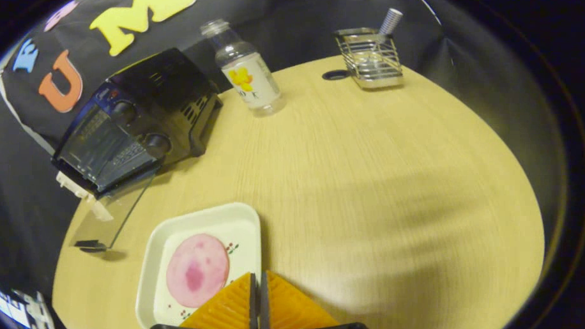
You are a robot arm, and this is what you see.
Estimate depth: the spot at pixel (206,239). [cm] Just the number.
17.1

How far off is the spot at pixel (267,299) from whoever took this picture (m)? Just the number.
0.089

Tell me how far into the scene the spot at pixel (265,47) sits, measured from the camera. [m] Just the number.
0.494

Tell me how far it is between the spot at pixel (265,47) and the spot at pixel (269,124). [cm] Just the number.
37.9

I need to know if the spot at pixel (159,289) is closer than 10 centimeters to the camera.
No

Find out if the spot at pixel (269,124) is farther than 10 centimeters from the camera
Yes

